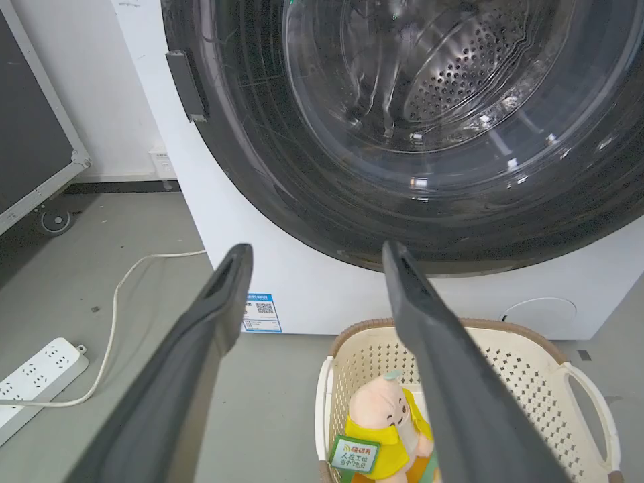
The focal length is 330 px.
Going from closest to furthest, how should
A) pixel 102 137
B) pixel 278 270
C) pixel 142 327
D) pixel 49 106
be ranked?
pixel 278 270 < pixel 142 327 < pixel 49 106 < pixel 102 137

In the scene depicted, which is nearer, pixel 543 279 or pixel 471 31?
pixel 471 31

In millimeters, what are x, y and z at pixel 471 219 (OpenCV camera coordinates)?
(162, -24, 353)

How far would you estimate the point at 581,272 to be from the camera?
431 mm

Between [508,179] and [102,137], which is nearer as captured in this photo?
[508,179]

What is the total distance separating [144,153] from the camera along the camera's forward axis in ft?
3.370

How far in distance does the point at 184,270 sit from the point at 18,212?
1.499 ft

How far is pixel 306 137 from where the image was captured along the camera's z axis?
345 millimetres

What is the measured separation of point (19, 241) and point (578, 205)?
4.493 ft

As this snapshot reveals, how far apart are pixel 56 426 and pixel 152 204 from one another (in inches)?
26.98

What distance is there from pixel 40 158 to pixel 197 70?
88.2 cm

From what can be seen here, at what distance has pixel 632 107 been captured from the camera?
270mm

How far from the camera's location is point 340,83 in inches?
13.14

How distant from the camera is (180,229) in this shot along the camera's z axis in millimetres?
939

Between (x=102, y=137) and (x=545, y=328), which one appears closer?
(x=545, y=328)

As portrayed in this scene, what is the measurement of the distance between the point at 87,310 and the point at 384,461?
2.361 feet

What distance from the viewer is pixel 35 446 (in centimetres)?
52.1

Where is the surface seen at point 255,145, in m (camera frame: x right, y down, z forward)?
(-0.068, -0.096, 0.327)

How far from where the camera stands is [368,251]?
0.386 metres

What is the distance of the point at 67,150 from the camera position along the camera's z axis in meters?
0.938

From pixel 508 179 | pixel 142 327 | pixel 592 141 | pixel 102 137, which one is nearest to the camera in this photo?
pixel 592 141

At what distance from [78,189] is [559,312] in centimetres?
142.6

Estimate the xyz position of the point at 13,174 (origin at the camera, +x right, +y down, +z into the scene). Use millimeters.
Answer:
(-771, -166, 788)
